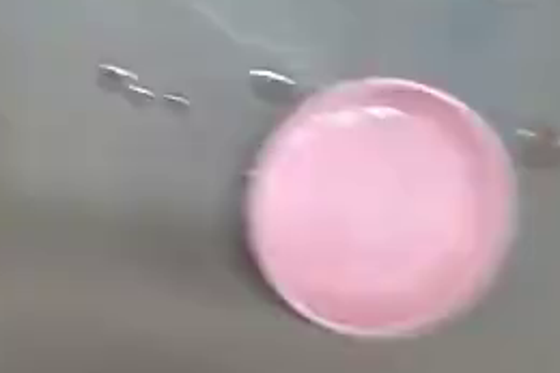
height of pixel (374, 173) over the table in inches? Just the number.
0.6
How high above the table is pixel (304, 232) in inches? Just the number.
0.9
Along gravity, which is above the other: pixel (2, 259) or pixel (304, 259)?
pixel (304, 259)
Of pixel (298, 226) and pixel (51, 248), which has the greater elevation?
pixel (298, 226)
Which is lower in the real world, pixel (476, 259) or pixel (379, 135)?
pixel (379, 135)
